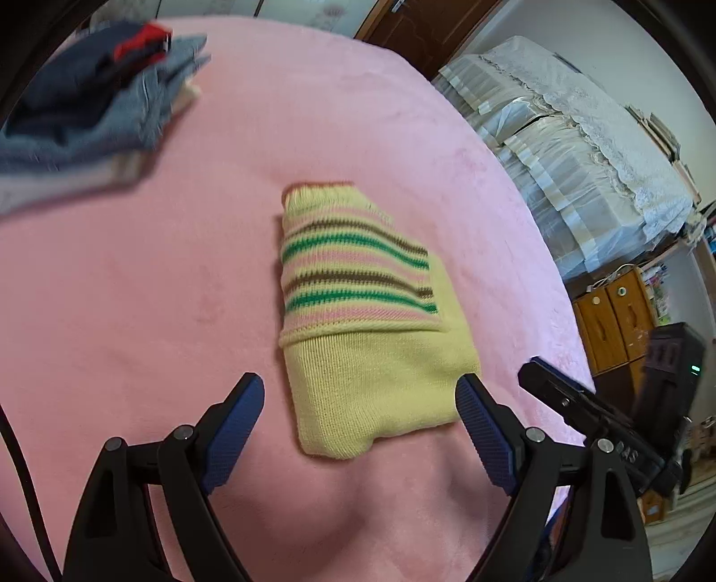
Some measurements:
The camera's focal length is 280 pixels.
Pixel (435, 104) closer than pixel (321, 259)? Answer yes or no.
No.
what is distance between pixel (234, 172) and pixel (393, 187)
205 mm.
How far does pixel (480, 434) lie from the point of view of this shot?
85 mm.
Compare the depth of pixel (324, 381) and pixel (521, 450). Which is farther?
Pixel (324, 381).
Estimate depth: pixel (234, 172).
248 mm.
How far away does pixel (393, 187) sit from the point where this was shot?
346 mm.
